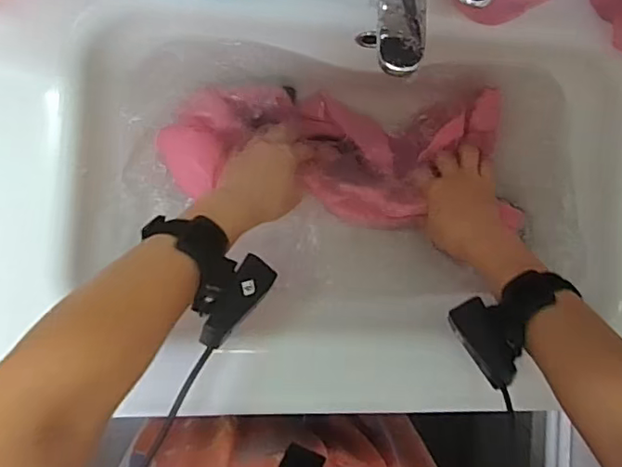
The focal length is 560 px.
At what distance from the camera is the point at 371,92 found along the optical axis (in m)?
0.58

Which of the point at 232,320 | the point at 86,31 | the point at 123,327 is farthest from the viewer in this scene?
the point at 86,31

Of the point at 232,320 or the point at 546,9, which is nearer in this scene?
the point at 232,320

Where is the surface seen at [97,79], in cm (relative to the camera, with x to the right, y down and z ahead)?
(-18.8, -14.0, 50.9)

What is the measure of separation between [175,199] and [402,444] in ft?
1.10

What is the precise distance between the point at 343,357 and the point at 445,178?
20.8cm

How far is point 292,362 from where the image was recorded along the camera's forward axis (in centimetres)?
57.3

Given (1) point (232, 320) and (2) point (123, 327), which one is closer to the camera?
(2) point (123, 327)

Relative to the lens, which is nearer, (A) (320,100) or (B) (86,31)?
(B) (86,31)

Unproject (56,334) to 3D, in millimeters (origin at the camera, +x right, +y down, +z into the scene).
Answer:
(-135, 52, 328)

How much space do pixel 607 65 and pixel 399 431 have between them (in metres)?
0.44

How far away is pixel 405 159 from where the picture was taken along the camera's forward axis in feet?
1.86

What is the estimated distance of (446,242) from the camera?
51.5 cm

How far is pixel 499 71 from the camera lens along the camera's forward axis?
1.985ft

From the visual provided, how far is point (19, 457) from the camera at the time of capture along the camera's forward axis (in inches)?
11.23

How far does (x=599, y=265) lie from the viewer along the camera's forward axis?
1.787 feet

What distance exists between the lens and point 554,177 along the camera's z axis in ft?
1.89

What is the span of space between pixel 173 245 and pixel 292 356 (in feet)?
0.72

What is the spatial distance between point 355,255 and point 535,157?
9.01 inches

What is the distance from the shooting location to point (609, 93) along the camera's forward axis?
1.696ft

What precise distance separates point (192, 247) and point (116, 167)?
174 mm

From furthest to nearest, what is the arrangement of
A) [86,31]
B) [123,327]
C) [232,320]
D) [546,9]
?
[546,9] → [86,31] → [232,320] → [123,327]

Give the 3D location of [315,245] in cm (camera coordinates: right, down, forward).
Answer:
(0.7, 1.0, 58.2)
